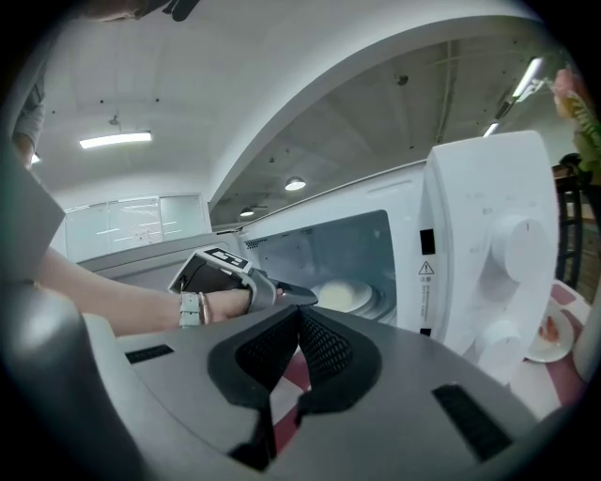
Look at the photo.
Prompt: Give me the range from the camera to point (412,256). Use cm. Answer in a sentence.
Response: From the lens, point (412,256) is about 11.0 centimeters away.

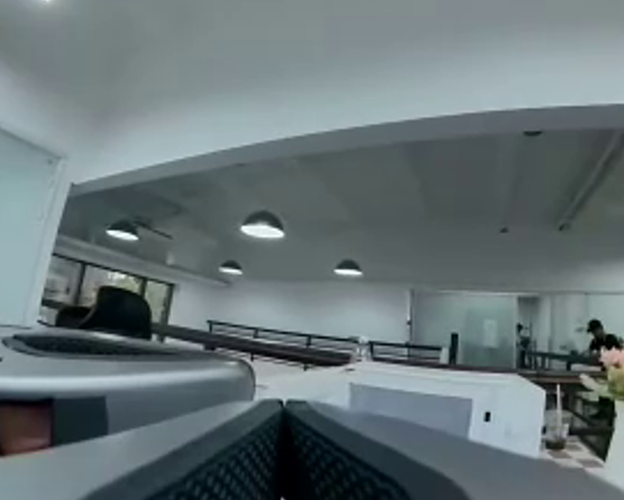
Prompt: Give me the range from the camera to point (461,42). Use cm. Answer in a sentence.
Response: From the lens, point (461,42) is about 170.4 centimeters away.

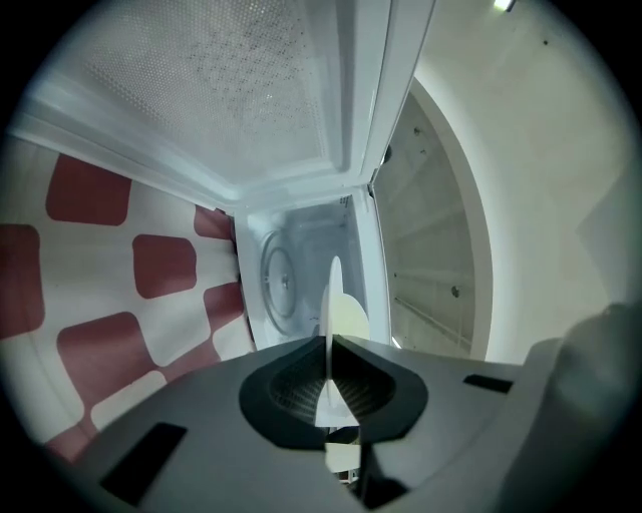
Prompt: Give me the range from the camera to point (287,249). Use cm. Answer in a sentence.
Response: From the lens, point (287,249) is about 42.1 centimeters away.

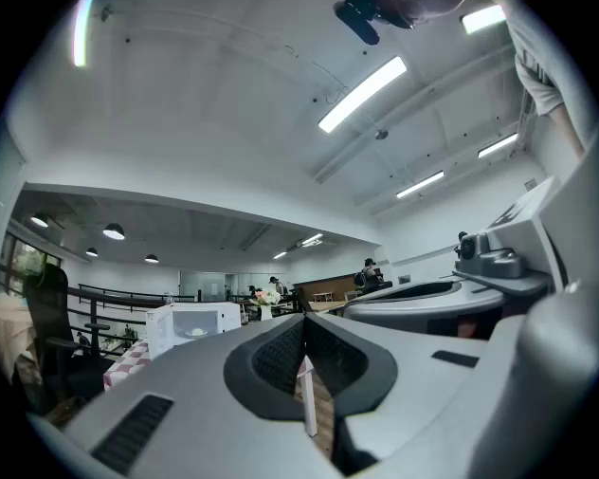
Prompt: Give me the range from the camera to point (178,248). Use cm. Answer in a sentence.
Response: From the lens, point (178,248) is about 491.8 centimeters away.

